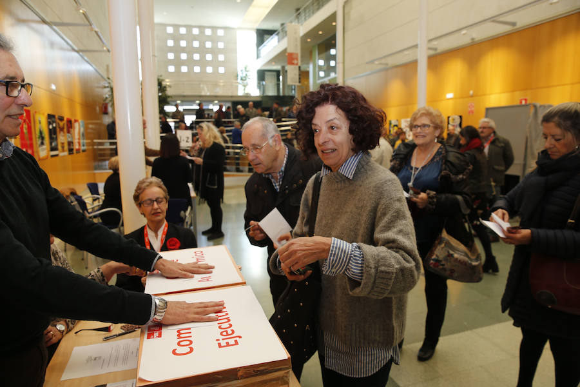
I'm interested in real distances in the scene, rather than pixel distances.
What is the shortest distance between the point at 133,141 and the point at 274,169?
5.46ft

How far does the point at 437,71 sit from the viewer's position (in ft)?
35.7

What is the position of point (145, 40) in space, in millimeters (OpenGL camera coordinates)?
(-2717, 2862, -6547)

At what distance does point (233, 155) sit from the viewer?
13594mm

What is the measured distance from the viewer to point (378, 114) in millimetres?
1396

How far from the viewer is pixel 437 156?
2.66 meters

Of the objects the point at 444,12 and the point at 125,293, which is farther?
the point at 444,12

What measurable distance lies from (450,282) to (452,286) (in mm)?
183

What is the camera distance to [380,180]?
1262 mm

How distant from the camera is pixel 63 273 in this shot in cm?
93

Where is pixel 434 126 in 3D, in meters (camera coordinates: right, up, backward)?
(1.10, 0.51, -2.66)

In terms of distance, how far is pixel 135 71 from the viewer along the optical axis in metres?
3.14

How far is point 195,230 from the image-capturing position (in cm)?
521

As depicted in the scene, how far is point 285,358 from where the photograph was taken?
2.62 feet

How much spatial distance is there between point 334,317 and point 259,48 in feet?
102

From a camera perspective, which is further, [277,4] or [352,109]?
[277,4]

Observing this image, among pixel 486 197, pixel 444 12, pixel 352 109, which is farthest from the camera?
pixel 444 12

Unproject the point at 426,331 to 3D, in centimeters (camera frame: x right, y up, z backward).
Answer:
(108, -109, -275)

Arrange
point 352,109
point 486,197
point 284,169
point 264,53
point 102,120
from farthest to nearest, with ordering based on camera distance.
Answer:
1. point 264,53
2. point 102,120
3. point 486,197
4. point 284,169
5. point 352,109

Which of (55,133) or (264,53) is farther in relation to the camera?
(264,53)

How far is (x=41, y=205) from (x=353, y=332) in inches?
46.8

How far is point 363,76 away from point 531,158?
8985 millimetres

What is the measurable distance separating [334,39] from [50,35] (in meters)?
14.5
